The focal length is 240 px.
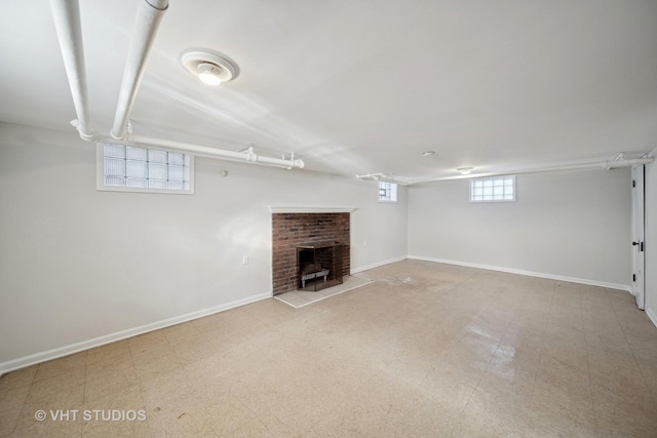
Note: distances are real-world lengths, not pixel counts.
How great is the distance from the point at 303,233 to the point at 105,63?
3510 mm

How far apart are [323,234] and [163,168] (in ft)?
9.59

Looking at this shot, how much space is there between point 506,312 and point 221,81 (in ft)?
14.3

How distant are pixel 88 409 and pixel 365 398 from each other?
205cm

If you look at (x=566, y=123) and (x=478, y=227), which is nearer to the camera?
(x=566, y=123)

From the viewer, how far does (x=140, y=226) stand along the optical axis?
2.84 m

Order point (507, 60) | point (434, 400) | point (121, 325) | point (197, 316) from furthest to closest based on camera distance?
point (197, 316) → point (121, 325) → point (434, 400) → point (507, 60)

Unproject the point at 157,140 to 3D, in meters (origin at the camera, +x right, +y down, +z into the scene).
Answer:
(-1.63, -0.76, 2.31)

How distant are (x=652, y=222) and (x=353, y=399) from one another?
14.5ft

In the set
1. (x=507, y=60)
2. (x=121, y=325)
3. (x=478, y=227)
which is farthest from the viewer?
(x=478, y=227)

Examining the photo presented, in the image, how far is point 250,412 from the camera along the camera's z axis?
1.75 meters

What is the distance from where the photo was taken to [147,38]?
0.90 metres

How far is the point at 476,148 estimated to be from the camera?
3.13 m

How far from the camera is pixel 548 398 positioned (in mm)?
1887

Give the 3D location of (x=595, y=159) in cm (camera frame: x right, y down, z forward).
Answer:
(410, -91, 371)

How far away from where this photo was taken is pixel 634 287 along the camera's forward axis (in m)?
4.06

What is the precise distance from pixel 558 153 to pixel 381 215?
363 cm

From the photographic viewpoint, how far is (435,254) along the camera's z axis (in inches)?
272

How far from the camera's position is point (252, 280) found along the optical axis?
3850 mm

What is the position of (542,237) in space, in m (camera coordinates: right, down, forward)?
(4.62, 0.40, 5.23)

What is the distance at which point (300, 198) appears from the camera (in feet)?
14.7

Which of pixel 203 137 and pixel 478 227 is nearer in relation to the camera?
pixel 203 137

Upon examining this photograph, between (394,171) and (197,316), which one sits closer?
(197,316)
